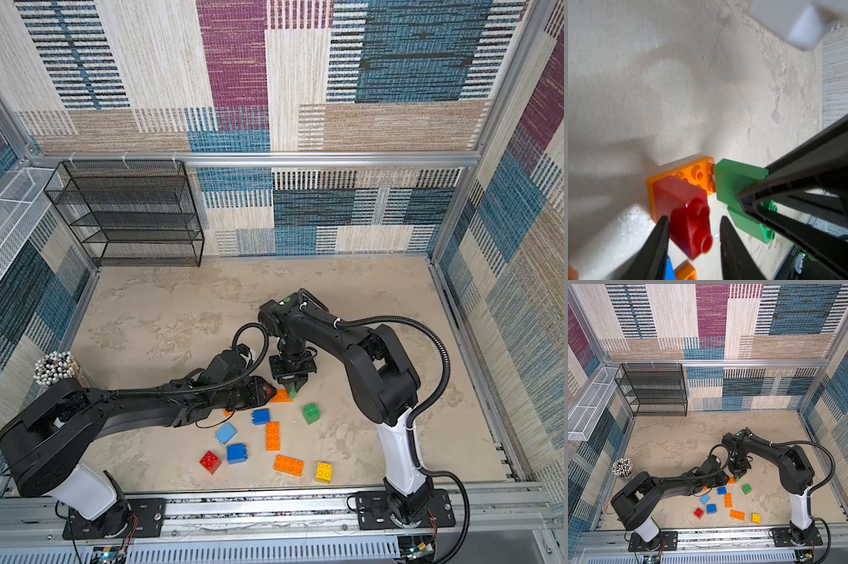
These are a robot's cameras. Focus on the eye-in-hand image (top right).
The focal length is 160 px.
- Camera-to-tilted red brick @ (x=680, y=193) range, in metres? Reply in plain English.
- The tilted red brick @ (x=680, y=193) sits 0.09 meters from the camera.
- Less than 0.06 meters between the lens and point (x=728, y=169)? Return a boolean.
- False
- Let me know the depth of point (x=633, y=68). Report lengths in metres. Reply in plain English.
- Measured from the camera, point (x=633, y=68) is 0.10 meters away.
- Looking at this photo, what's the depth of point (x=694, y=171), in metres? Reply in plain English.
- The image puts point (x=694, y=171) at a depth of 0.13 meters.
- Let me know the depth of point (x=732, y=200). Report lengths in metres. Reply in plain English.
- The camera sees point (x=732, y=200) at a depth of 0.13 meters.
- Give the 3D distance separating the tilted red brick @ (x=680, y=193) and point (x=732, y=200). Report lengths in metres. Reply in plain English.
- The tilted red brick @ (x=680, y=193) and point (x=732, y=200) sit about 0.06 meters from each other.
- Find the distance between point (x=765, y=63) and the camera. Report lengths in metres. Reply in plain English.
- The distance from the camera to point (x=765, y=63) is 0.22 meters.
- Can you tell me whether point (x=758, y=139) or point (x=608, y=229) is closer to the camera? Reply in plain English.
- Checking point (x=758, y=139) against point (x=608, y=229), the one with less depth is point (x=608, y=229).
